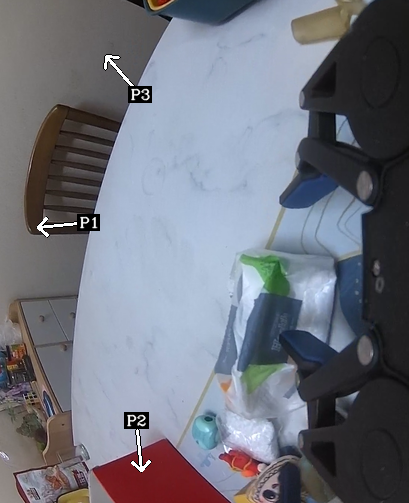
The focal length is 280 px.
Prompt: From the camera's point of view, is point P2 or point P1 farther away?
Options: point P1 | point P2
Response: point P1

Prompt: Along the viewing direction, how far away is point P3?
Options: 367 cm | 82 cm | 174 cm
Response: 82 cm

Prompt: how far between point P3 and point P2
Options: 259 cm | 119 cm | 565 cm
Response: 119 cm

